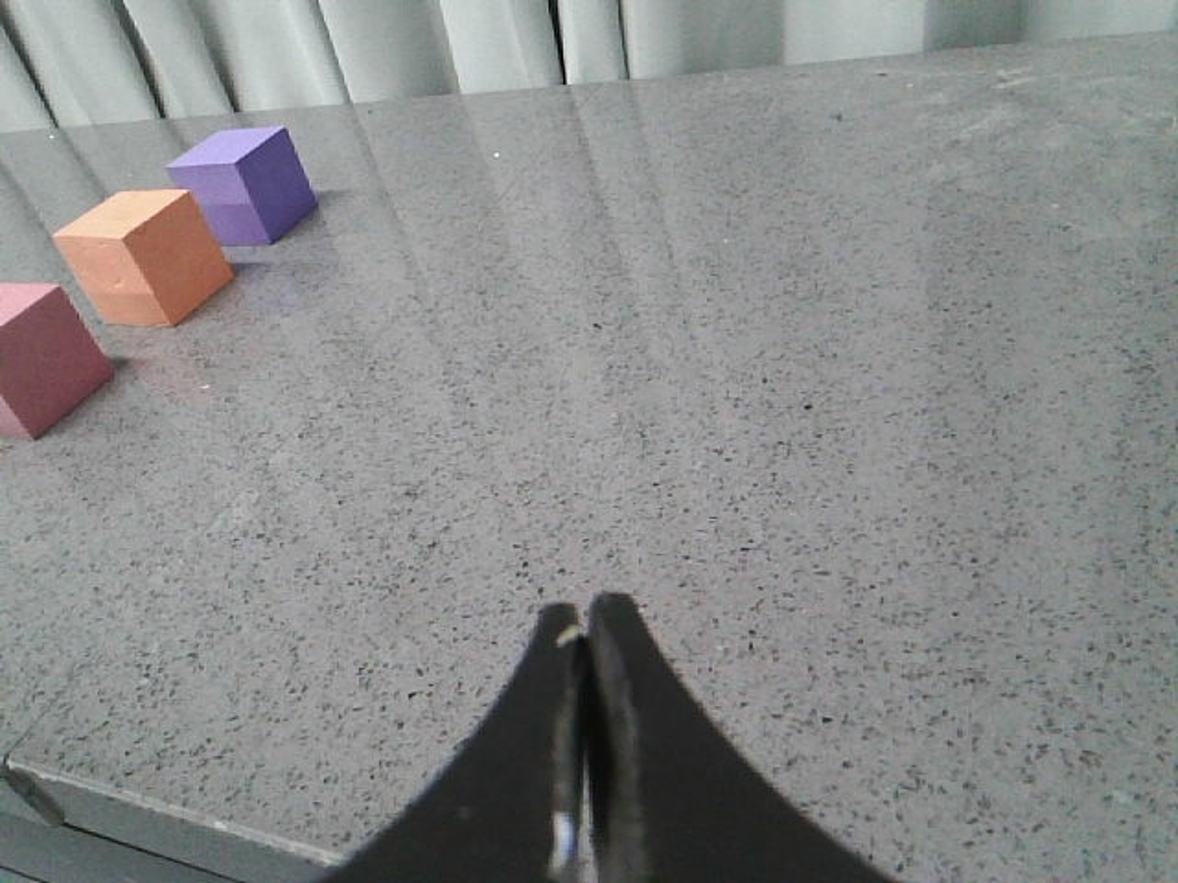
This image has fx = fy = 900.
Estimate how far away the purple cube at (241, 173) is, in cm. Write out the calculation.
Real size ≈ 8.6 cm
Opposite edges: (216, 134), (282, 234)
Size in pixels = √((282 − 216)² + (234 − 134)²) = 120 px
Distance from the camera = focal length × real size / size in pixels = 900 × 8.6 / 120 = 64.5 cm
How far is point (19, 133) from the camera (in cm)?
111.1
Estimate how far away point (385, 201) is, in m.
0.652
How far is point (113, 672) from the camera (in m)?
0.334
